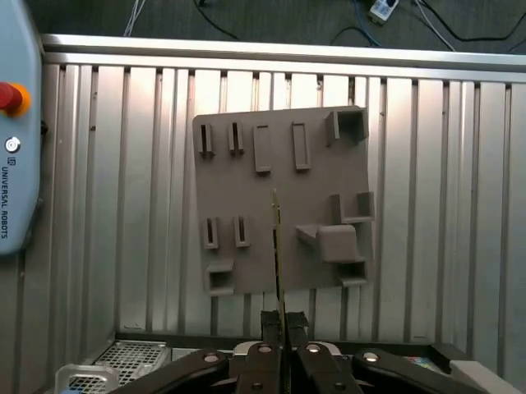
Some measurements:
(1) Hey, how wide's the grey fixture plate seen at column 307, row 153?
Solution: I'd estimate 19.9 centimetres.
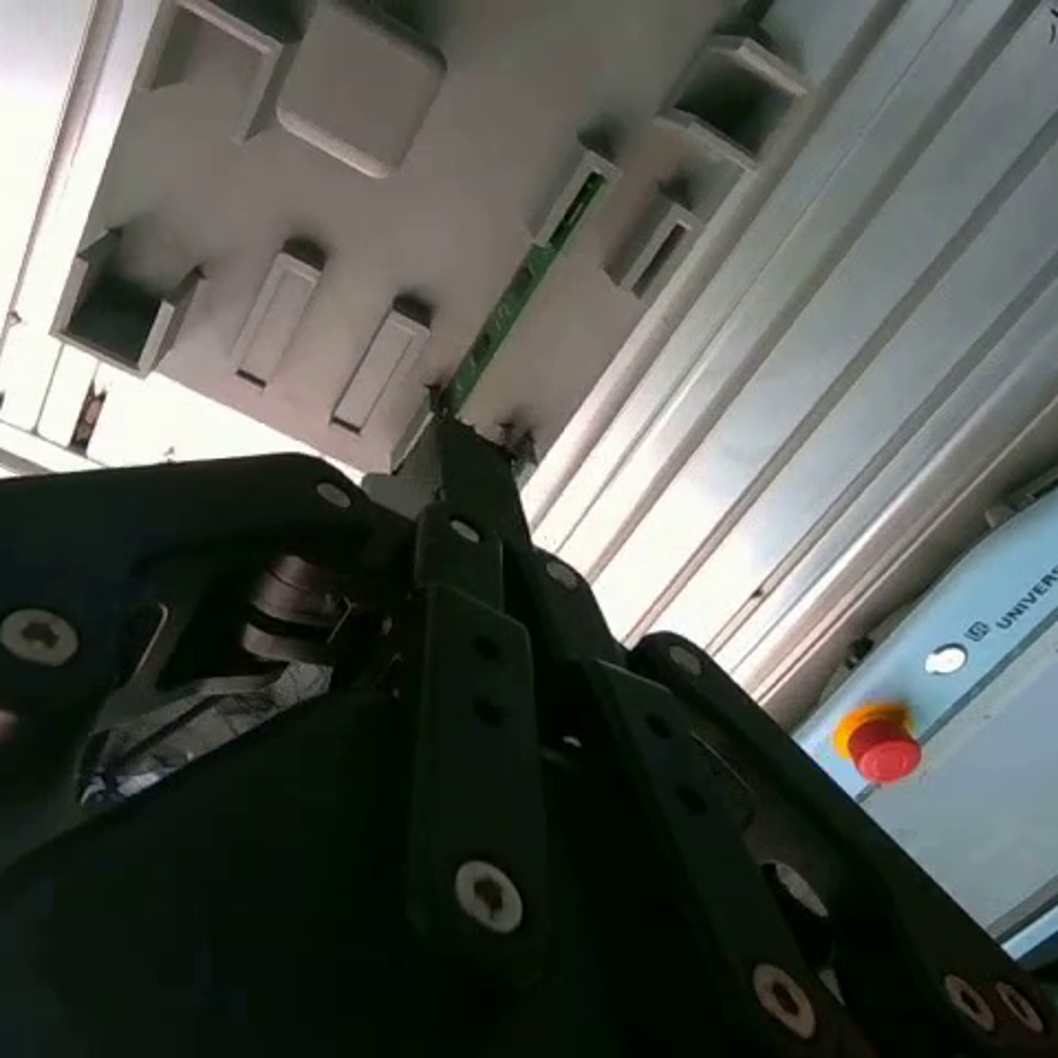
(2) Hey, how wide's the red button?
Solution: I'd estimate 3.0 centimetres.
